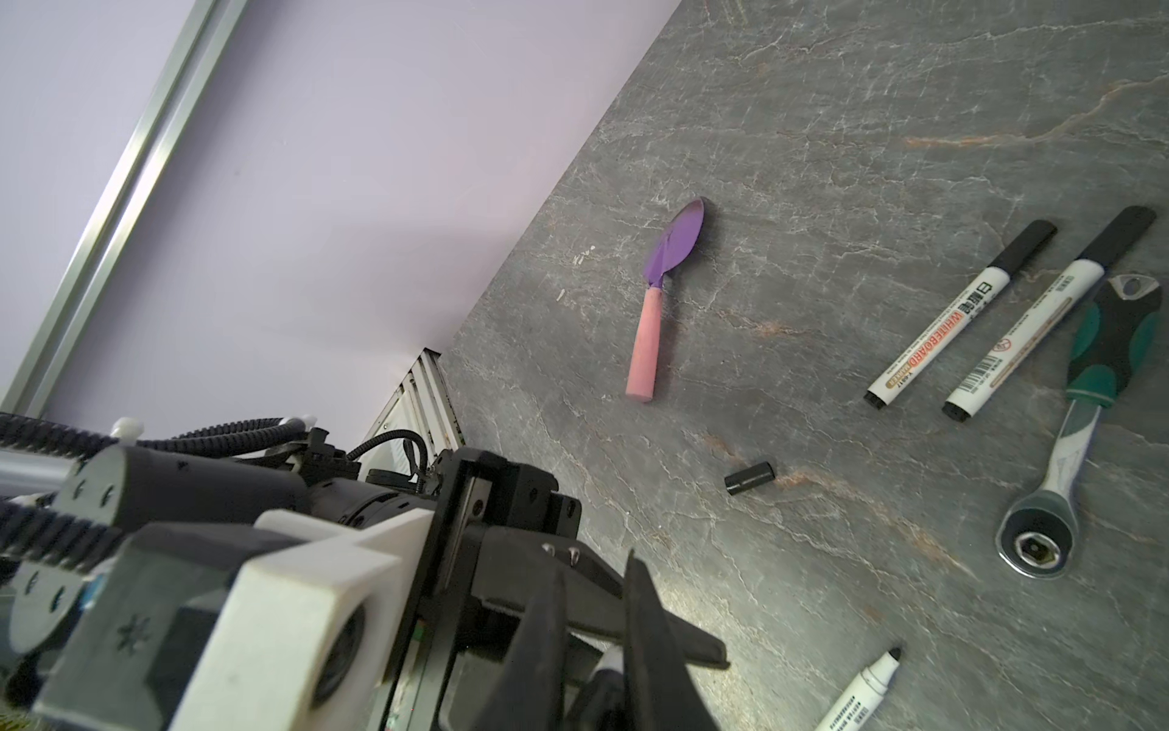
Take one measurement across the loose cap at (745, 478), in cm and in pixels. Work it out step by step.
Physical span ≈ 3.5 cm
Edges: (726, 486), (773, 468)
Span in the image = √((773 - 726)² + (486 - 468)²) = 50 px
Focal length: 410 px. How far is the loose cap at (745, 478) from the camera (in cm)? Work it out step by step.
Distance = focal length · physical span / span in the image = 410 · 3.5 / 50 = 28.7 cm
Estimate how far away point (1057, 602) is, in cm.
20.0
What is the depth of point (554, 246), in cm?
56.6
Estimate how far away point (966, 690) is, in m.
0.209
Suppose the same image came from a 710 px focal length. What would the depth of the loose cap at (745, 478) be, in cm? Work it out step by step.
Distance = focal length · physical span / span in the image = 710 · 3.5 / 50 = 49.7 cm
